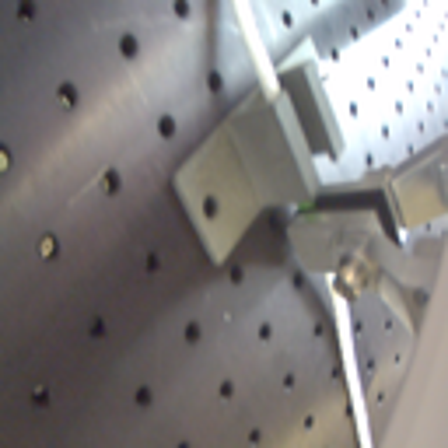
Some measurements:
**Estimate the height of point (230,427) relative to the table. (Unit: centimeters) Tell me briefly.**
Measured up from the table, point (230,427) is at 0.0 centimetres.

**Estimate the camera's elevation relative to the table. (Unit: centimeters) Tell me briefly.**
The camera is 11.6 centimetres above the table.

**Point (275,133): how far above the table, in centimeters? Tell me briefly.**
Measured up from the table, point (275,133) is at 2.5 centimetres.

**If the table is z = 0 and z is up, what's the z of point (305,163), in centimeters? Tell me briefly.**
Relative to the table, the height of point (305,163) is 2.9 centimetres.

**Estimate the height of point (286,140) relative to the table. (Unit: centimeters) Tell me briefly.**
Measured up from the table, point (286,140) is at 2.8 centimetres.

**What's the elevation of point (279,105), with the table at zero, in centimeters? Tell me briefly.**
Relative to the table, the height of point (279,105) is 2.9 centimetres.

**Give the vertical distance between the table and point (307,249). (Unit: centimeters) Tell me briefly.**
Relative to the table, the height of point (307,249) is 2.5 centimetres.

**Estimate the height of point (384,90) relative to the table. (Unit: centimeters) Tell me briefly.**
Point (384,90) is 0.0 centimetres above the table.

